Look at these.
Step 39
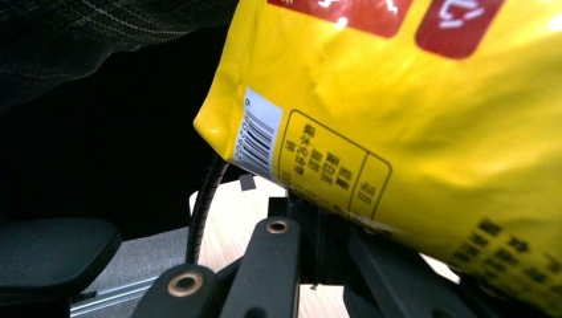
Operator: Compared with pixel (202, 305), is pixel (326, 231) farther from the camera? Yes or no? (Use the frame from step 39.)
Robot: Yes.
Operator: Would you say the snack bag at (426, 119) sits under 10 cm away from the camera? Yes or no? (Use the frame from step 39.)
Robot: Yes.
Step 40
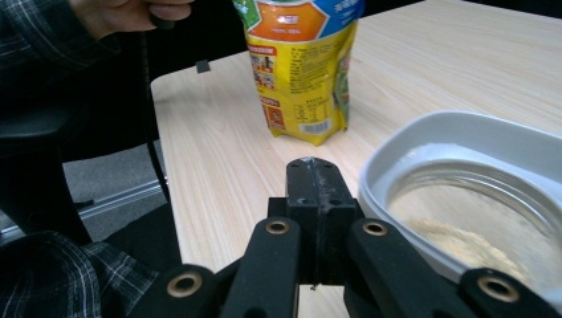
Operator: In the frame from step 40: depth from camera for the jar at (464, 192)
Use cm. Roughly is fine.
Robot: About 22 cm.
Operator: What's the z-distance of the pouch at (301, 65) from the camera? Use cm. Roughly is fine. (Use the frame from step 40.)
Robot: About 24 cm.
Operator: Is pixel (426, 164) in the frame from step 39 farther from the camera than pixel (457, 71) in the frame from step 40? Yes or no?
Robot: No.
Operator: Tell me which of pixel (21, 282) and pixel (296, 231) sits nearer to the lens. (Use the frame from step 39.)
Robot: Pixel (296, 231).
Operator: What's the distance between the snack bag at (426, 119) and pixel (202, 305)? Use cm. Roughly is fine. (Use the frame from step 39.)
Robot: About 5 cm.
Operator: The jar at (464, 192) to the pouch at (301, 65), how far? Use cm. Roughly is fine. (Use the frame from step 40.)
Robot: About 16 cm.
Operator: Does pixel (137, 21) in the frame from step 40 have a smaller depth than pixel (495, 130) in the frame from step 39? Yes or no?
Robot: No.
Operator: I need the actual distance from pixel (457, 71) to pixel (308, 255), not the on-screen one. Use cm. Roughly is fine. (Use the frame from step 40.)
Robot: About 38 cm.
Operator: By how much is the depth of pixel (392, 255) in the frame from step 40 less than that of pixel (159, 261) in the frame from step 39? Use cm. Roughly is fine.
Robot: 116 cm.
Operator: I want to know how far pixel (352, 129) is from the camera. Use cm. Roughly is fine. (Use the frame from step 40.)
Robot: About 30 cm.
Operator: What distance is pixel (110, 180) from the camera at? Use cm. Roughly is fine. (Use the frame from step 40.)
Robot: About 130 cm.
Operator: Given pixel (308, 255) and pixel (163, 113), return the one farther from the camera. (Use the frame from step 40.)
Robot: Pixel (163, 113).
